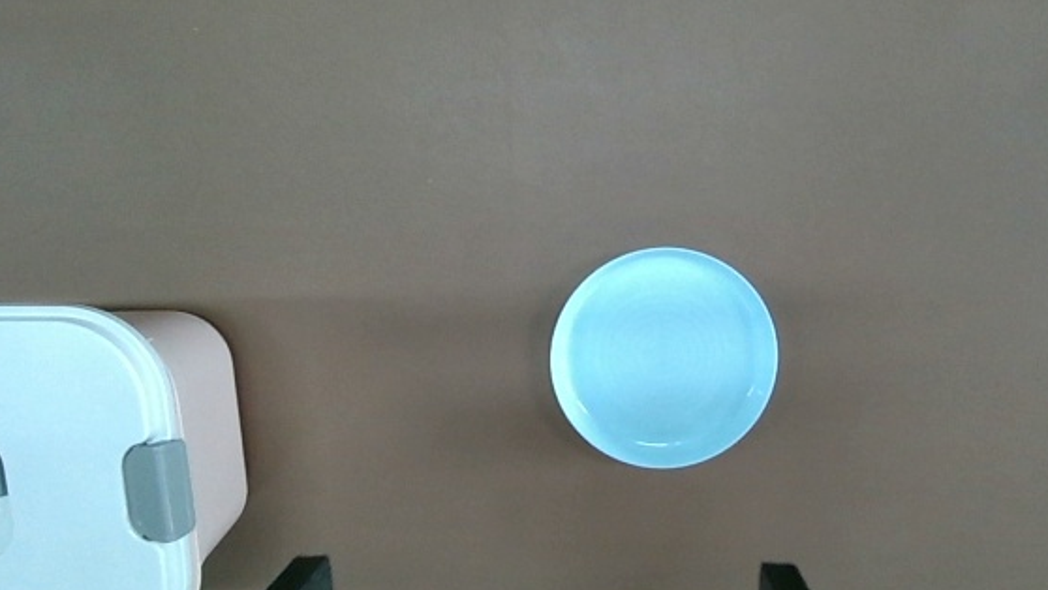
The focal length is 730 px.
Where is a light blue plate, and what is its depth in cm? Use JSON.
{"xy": [663, 354], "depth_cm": 60.6}
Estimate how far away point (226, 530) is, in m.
0.587
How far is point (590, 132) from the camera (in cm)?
58.1
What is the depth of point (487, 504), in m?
0.633
